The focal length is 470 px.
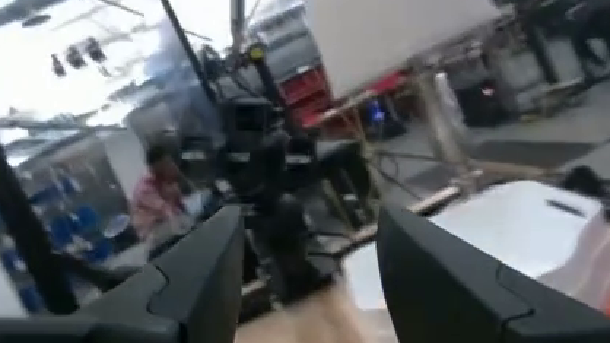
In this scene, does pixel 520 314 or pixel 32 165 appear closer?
pixel 520 314

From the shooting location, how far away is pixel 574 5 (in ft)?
12.892

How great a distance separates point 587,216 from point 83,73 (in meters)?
4.243

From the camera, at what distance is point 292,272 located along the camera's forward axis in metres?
0.771

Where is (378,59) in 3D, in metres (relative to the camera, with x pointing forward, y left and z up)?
(0.608, -0.093, 0.144)

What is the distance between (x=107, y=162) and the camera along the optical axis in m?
4.014

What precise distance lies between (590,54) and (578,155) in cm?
160.9

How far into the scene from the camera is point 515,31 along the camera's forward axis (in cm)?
397.3

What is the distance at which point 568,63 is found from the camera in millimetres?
3965

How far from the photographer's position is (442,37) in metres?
0.580

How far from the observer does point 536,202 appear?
0.445 meters

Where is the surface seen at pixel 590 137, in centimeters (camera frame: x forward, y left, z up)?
(296.2, -169.2, 20.6)

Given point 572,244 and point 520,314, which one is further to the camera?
point 572,244

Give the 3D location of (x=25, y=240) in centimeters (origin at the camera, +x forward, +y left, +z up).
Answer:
(69.5, 43.0, -10.6)

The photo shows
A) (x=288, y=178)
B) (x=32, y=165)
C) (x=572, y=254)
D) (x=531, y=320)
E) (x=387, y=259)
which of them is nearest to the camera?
(x=531, y=320)

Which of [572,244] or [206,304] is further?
[572,244]

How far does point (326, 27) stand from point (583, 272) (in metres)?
0.417

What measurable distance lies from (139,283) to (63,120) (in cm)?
440.5

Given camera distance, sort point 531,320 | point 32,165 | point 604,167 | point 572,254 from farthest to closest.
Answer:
point 32,165 → point 604,167 → point 572,254 → point 531,320

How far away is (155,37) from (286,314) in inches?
149.37

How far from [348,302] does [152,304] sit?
0.635 meters

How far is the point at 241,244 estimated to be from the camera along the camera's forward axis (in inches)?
3.55

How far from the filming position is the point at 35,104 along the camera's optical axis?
3.894 metres
